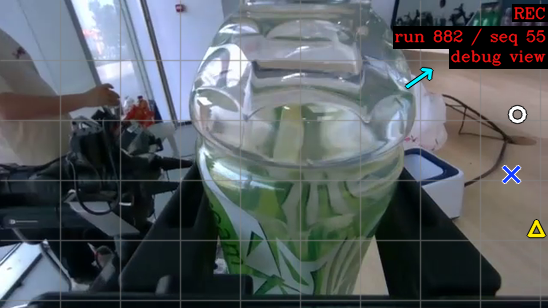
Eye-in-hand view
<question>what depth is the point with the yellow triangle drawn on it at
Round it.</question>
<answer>Depth: 13 in.</answer>
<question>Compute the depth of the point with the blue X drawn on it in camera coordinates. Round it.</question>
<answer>It's about 17 in away.</answer>
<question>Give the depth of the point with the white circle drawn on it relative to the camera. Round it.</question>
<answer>Its depth is about 22 in.</answer>
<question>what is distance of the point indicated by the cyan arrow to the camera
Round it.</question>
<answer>Somewhere near 32 in.</answer>
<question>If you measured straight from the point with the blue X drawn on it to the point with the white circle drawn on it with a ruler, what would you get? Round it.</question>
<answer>approx 8 in</answer>
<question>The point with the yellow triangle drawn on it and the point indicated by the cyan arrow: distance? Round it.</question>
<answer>It comes to 24 in.</answer>
